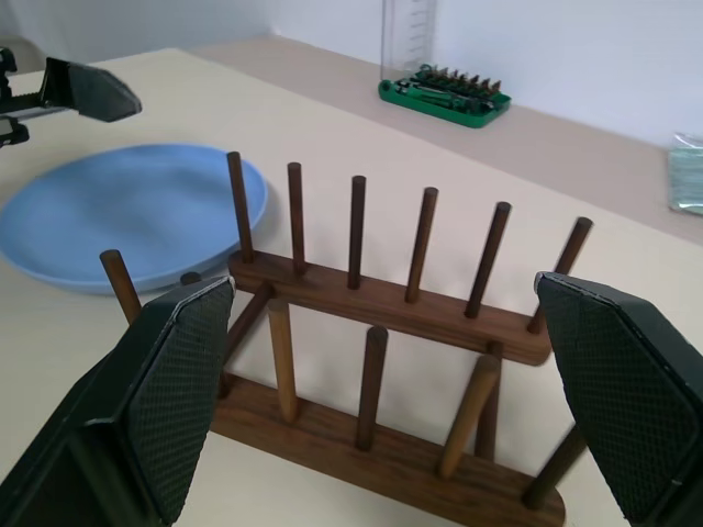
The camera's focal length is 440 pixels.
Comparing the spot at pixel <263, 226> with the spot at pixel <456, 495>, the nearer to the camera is the spot at pixel <456, 495>.
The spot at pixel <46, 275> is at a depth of 25.9 cm.
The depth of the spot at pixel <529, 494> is 16.9 cm.
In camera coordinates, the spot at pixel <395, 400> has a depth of 23.5 cm.
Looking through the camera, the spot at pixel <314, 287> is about 27.6 cm away.
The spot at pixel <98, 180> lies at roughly 36.9 cm from the camera.
